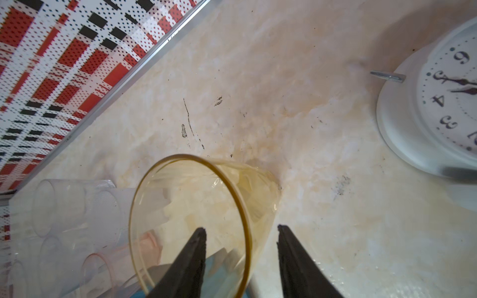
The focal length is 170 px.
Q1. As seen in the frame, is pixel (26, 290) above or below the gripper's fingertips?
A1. In the frame, pixel (26, 290) is below the gripper's fingertips.

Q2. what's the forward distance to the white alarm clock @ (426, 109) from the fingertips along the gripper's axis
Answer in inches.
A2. Roughly 2.5 inches.

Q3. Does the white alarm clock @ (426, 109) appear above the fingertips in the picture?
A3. Yes.

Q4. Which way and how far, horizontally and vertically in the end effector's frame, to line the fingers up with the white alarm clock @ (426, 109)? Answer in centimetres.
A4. To line the gripper up with the white alarm clock @ (426, 109) in its own frame, it should move 13.9 centimetres right and 5.5 centimetres up.

